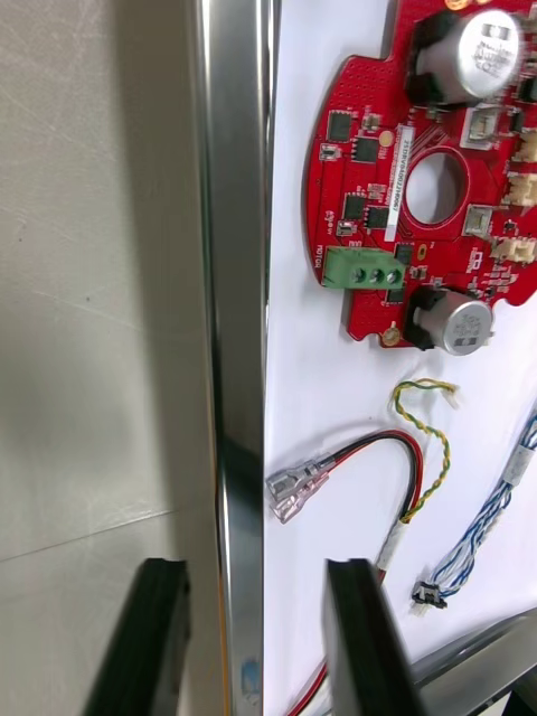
**Need to know the nearer one: the surface at (471, 587) or the circuit board at (359, 168). Tell me briefly.**
Closer: the circuit board at (359, 168)

**Is the distance from the camera to the surface at (292, 192) smaller than the distance from the camera to the table at (317, 380)? (Y/N)**
Y.

**Looking at this photo, would you say the surface at (39, 290) is nearer to the camera than the surface at (482, 570)? (Y/N)**
Y.

